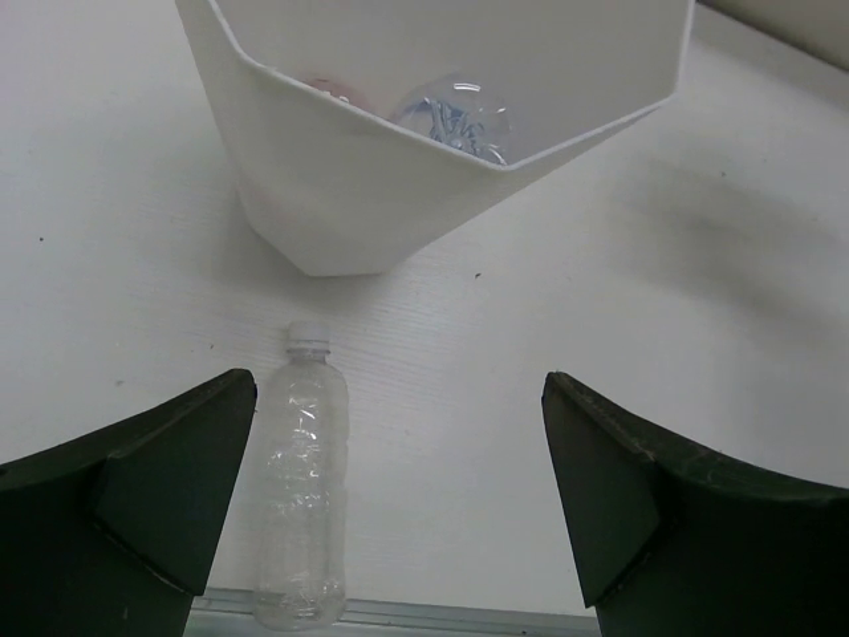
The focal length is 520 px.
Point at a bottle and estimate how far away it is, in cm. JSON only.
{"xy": [299, 593], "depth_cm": 39.2}
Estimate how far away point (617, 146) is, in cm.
55.6
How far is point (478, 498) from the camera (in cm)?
44.7
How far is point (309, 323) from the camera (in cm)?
42.4
